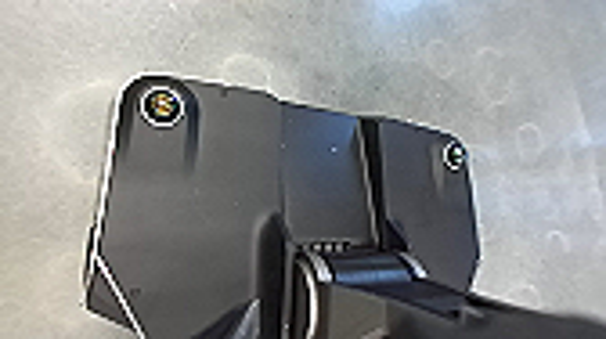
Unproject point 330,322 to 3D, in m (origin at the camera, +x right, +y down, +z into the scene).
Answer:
(0.031, 0.173, 0.368)

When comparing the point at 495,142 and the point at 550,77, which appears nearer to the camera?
the point at 495,142

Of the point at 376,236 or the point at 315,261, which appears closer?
the point at 315,261

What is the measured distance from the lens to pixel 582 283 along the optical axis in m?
1.321

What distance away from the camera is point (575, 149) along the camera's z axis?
1408 millimetres

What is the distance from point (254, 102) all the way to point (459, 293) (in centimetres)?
37.3

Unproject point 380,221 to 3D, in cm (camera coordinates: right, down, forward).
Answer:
(13.5, 9.1, 57.1)

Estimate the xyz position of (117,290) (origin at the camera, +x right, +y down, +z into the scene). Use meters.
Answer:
(-0.214, 0.139, 0.376)

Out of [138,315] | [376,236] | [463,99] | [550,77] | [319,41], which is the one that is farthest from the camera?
[550,77]

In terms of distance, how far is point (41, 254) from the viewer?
61.6 cm

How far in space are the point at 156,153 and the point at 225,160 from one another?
0.088 meters

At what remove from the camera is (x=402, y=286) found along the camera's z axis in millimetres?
410

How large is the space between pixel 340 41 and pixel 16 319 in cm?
96.2

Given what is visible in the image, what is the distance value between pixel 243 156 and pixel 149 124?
0.129 m

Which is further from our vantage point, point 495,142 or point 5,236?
point 495,142

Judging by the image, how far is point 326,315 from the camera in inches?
14.79

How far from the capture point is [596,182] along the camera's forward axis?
1457 mm

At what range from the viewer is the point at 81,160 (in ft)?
2.151

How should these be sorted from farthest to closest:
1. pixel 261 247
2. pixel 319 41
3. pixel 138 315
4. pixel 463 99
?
pixel 463 99, pixel 319 41, pixel 261 247, pixel 138 315

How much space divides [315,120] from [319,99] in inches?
12.34

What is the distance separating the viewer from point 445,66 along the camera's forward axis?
3.640ft

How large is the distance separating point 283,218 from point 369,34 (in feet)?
2.392

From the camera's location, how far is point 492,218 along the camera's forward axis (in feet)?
3.739
